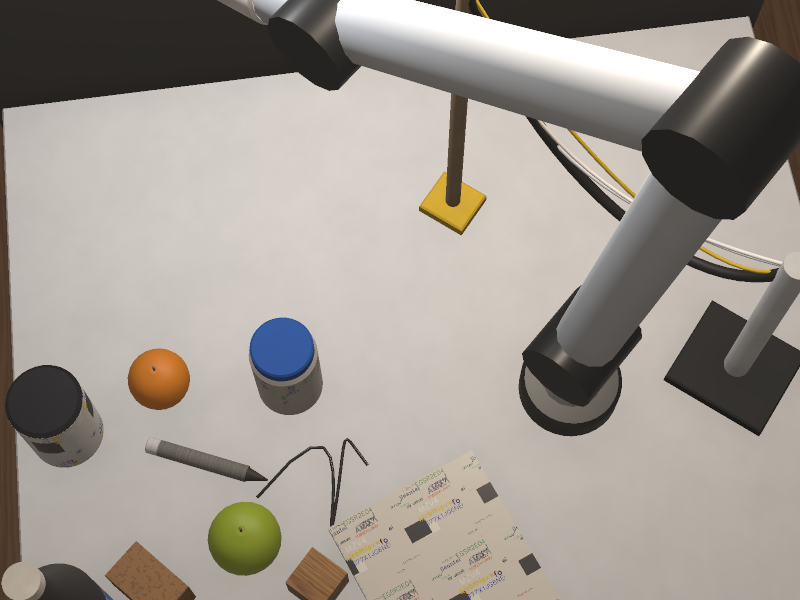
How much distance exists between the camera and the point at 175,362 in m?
1.449

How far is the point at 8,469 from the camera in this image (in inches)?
88.59

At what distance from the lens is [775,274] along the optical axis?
1273 mm

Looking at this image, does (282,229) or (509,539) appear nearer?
(509,539)

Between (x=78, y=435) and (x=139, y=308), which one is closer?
(x=78, y=435)

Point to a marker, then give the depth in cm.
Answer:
(202, 460), 144.5 cm

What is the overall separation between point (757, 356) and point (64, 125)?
2.602 feet

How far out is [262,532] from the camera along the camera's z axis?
1.372 meters

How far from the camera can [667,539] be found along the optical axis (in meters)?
1.429

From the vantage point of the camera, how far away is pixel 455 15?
1062mm

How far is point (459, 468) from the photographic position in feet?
4.747

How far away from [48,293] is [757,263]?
0.758 meters

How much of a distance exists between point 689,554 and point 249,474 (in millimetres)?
444

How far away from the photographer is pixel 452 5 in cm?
155.3

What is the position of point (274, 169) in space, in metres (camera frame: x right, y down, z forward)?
(-0.138, -0.144, 1.587)

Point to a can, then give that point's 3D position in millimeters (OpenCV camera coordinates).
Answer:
(54, 416), at (-328, 111, 1366)

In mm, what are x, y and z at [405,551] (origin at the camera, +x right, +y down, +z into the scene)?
(5, 247, 1416)

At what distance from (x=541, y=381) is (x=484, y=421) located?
11.0 centimetres

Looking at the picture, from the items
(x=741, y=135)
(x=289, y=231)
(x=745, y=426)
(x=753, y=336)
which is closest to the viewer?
(x=741, y=135)
